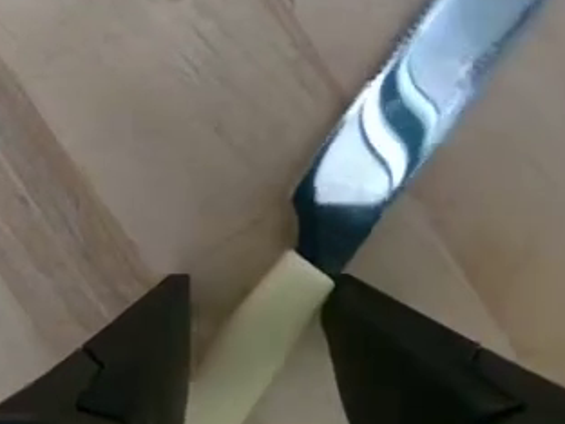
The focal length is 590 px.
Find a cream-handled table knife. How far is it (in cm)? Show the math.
Location: (397, 140)
Opposite edges: (331, 134), (401, 185)
Size in pixels = sqrt((401 - 331)^2 + (185 - 134)^2) = 87 px
Physical size: about 1.4 cm
Depth = focal length * physical size / size in pixels = 590 * 1.4 / 87 = 9.5 cm
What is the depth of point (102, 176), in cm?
9.5
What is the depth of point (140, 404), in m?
0.061
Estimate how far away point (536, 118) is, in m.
0.093
